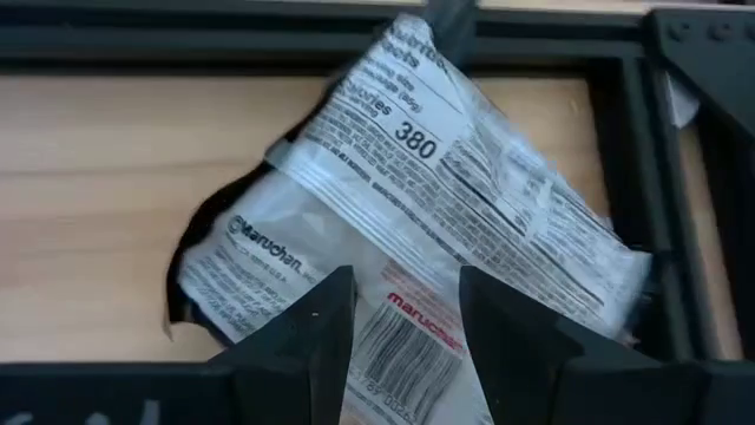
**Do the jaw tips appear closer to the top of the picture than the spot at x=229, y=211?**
No.

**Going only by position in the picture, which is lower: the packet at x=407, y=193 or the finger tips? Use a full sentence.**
In the picture, the finger tips appear lower than the packet at x=407, y=193.

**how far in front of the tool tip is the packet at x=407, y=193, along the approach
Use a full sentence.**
Along the tool axis, the packet at x=407, y=193 sits beyond the tool tip by 1.7 centimetres.

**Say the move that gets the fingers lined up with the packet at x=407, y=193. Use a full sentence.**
Pointing the fingers straight at the packet at x=407, y=193 calls for a shift of 0.0 centimetres to the left and 2.1 centimetres up.

